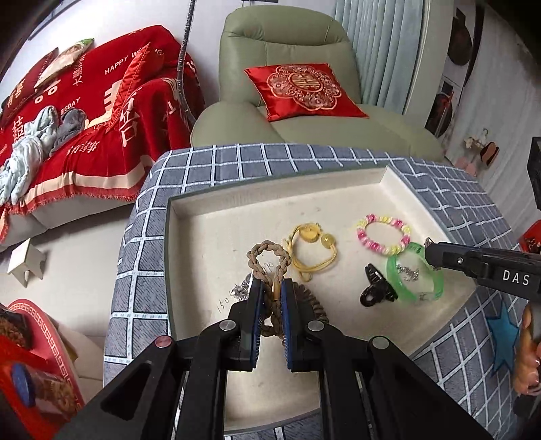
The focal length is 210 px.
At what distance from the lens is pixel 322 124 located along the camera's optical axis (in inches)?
24.50

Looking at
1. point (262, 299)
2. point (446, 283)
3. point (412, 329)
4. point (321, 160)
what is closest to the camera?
point (262, 299)

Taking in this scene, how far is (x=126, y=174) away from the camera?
22.57 inches

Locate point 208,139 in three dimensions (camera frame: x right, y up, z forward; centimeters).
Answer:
(-16.4, 23.4, 47.5)

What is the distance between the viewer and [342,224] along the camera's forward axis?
0.730 feet

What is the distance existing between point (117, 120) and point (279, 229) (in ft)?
2.796

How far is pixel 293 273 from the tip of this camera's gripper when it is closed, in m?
0.054

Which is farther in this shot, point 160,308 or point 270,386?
point 160,308

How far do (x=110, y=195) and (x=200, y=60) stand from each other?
1016 millimetres

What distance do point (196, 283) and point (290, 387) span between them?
11.6cm

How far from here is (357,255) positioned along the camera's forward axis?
197 millimetres

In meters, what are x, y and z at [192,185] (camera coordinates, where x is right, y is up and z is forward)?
(-0.106, 0.061, 0.256)

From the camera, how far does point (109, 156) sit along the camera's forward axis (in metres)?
0.561

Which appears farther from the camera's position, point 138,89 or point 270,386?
point 138,89

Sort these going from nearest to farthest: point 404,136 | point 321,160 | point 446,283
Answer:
1. point 446,283
2. point 321,160
3. point 404,136

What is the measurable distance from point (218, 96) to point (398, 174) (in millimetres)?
1376

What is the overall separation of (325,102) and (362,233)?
2.271 feet

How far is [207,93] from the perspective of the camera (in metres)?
1.140

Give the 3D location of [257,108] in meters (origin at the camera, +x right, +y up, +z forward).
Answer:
(-0.069, 0.548, 0.817)

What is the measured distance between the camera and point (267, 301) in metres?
0.121

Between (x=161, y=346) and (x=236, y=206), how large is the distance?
0.596 feet

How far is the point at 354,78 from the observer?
89.8cm

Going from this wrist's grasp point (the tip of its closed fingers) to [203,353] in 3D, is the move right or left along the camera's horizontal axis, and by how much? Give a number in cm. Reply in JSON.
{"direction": "left", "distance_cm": 2.5}

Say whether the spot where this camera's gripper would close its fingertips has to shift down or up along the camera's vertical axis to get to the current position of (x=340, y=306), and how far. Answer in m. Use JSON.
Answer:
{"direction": "down", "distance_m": 0.029}

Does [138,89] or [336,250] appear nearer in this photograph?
[336,250]

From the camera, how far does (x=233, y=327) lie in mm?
78

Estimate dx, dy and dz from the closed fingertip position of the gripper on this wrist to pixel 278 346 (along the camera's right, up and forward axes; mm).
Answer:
(4, -53, 12)
